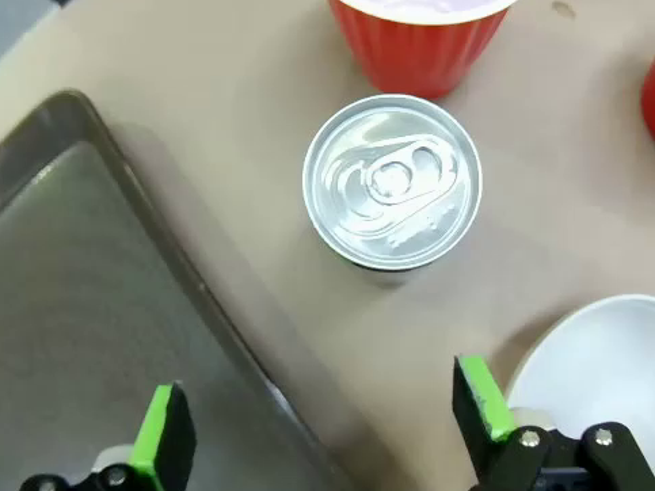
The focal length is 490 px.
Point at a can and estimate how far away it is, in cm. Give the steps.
Position in the image: (392, 167)
Edges: (303, 183), (482, 183)
Span in pixels = 482 − 303 = 179 px
Real span ≈ 5.0 cm
Distance = focal length × real span / span in pixels = 490 × 5.0 / 179 = 13.7 cm
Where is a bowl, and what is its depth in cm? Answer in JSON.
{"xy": [629, 361], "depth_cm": 19.6}
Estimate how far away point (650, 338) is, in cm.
18.4
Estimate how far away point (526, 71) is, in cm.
24.8
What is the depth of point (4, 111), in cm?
30.4
